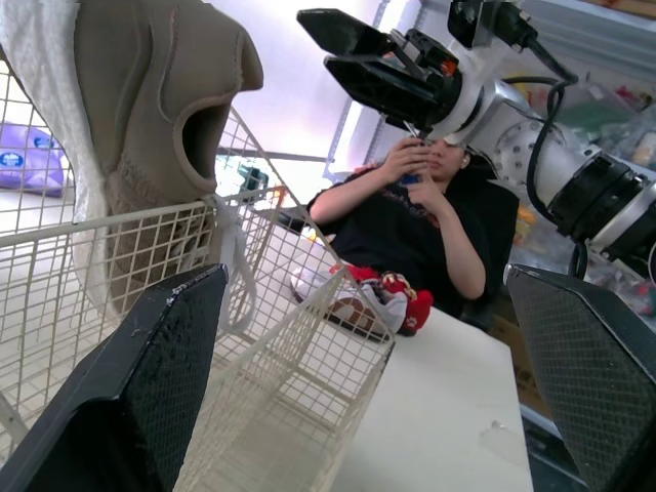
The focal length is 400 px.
the depth at the spot at (270,336) (centimeters)? ~22.7 cm
How far are the spot at (432,57) and the spot at (239,198) from each other (centimeters)? ~17.5 cm
From the camera, how far is the spot at (175,25) (centimeters)? ~17.0 cm
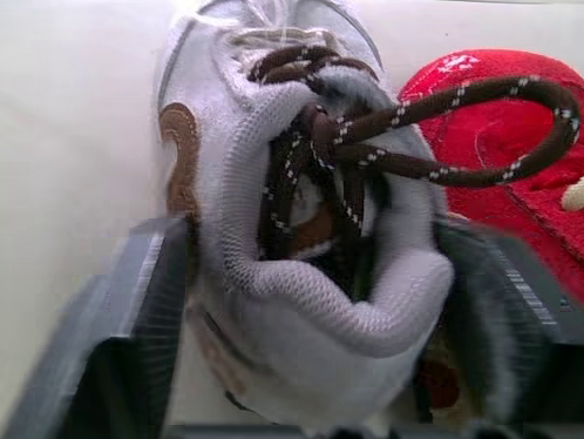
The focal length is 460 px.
the depth at the spot at (273,46) (centimeters)? ~11.1 cm
How far are the spot at (48,196) and the spot at (69,176) from each other (centimeters)? ~0.9 cm
From the camera, how far is the spot at (69,176) (centimeters)? ~13.6 cm
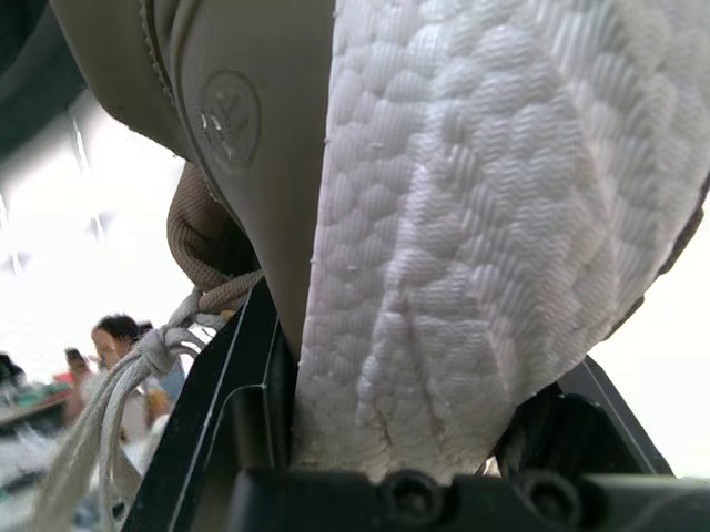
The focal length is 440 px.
the depth at the spot at (281,346) (centimeters)? ~6.9 cm
How far are the spot at (572,60) and the spot at (378,234) from each other (centimeters)? ~3.9 cm
From the camera, how far is the spot at (626,147) (centimeters)? ~6.9 cm
